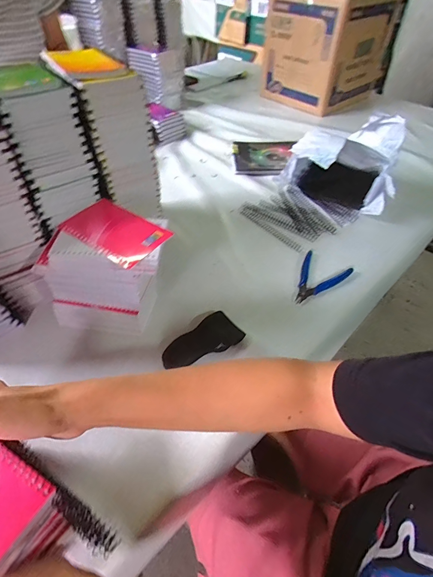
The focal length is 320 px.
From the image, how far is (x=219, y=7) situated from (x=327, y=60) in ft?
4.428

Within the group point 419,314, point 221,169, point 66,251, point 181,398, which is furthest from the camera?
point 419,314

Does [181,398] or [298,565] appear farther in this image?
[298,565]

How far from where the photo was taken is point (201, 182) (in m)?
0.777

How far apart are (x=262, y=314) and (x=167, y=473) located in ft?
0.832

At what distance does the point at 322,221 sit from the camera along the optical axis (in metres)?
0.649

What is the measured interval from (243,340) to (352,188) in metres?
0.434

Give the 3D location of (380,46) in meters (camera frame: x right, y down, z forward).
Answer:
(0.529, -0.784, 1.047)

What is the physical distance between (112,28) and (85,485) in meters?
1.170

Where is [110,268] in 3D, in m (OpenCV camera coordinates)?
(-0.128, -0.024, 0.391)

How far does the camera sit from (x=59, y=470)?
0.355m

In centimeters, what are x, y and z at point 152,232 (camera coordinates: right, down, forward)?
(-8.1, -7.0, 40.7)

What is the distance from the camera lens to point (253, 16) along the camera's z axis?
1.724 meters

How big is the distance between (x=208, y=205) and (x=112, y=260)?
0.370 metres

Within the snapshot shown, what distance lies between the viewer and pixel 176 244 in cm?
61.8

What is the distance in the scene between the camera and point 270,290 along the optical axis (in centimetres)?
53.9

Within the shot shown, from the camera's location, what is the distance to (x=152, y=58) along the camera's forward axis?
2.970 ft

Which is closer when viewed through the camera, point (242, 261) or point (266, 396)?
point (266, 396)

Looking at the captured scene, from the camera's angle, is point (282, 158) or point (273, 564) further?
point (282, 158)

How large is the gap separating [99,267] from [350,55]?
1019mm

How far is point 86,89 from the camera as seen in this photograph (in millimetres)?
412

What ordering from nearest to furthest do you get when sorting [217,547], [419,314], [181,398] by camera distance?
[181,398] → [217,547] → [419,314]

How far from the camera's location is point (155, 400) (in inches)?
10.58
